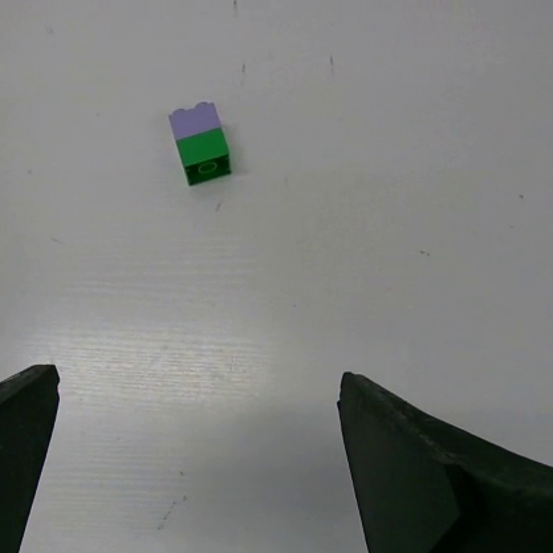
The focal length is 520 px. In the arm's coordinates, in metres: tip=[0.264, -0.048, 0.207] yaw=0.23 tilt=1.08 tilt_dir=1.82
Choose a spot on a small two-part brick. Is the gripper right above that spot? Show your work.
Small two-part brick: pixel (196, 126)
Spot straight below the gripper: (221, 406)
Offset right in the image ≈ -0.015 m
Offset up in the image ≈ 0.180 m
Image right, in the arm's axes = (cos(yaw), sin(yaw)) = (cos(0.23), sin(0.23)) = (0.974, 0.228)
Image up, in the arm's axes = (-sin(yaw), cos(yaw)) = (-0.228, 0.974)
Move = offset right * image right + offset up * image up = -0.015 * (0.974, 0.228) + 0.180 * (-0.228, 0.974) = (-0.056, 0.172) m
Target = tip + move = (0.264, -0.048) + (-0.056, 0.172) = (0.208, 0.124) m
Distance to move = sqrt((-0.056)^2 + 0.172^2) = 0.181 m
Lined up (within 0.02 m)? 0.181 >= 0.02, so no
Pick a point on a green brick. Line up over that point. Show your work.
Green brick: pixel (206, 159)
Spot straight below the gripper: (221, 406)
Offset right in the image ≈ -0.009 m
Offset up in the image ≈ 0.157 m
Image right, in the arm's axes = (cos(yaw), sin(yaw)) = (cos(0.23), sin(0.23)) = (0.974, 0.228)
Image up, in the arm's axes = (-sin(yaw), cos(yaw)) = (-0.228, 0.974)
Move = offset right * image right + offset up * image up = -0.009 * (0.974, 0.228) + 0.157 * (-0.228, 0.974) = (-0.045, 0.151) m
Target = tip + move = (0.264, -0.048) + (-0.045, 0.151) = (0.219, 0.103) m
Distance to move = sqrt((-0.045)^2 + 0.151^2) = 0.158 m
Lined up before moving (within 0.02 m)? 0.158 >= 0.02, so no
